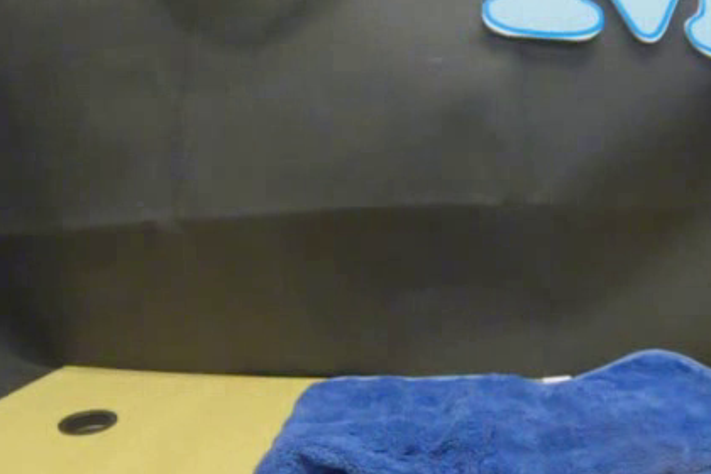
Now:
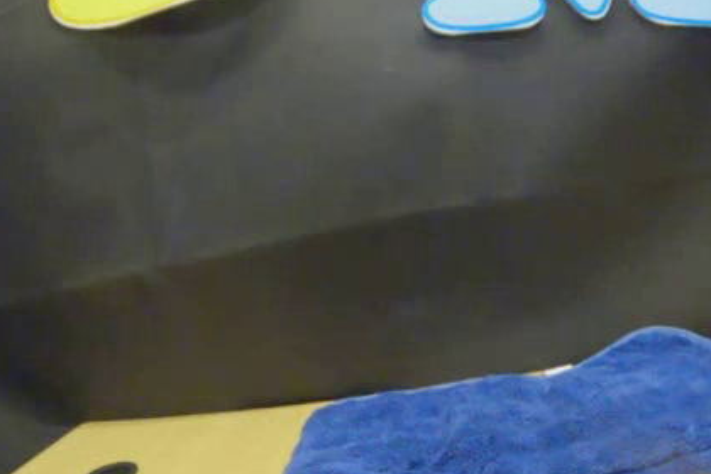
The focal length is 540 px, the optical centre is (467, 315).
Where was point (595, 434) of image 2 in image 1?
[593, 443]
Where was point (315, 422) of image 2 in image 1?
[311, 396]
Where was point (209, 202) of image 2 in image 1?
[238, 164]
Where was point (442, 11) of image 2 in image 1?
[502, 11]
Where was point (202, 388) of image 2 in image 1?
[194, 350]
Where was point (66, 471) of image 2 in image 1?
[42, 412]
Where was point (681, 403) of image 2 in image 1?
[678, 425]
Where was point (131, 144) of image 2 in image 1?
[170, 95]
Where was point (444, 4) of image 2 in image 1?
[504, 4]
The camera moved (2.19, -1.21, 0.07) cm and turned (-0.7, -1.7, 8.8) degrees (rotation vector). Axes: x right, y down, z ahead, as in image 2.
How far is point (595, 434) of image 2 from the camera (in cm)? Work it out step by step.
In image 1: (593, 443)
Lens distortion: too large to triangulate
Estimated depth ≈ 34.5 cm
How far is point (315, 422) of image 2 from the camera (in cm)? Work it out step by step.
In image 1: (311, 396)
Lens distortion: too large to triangulate
Estimated depth ≈ 43.3 cm
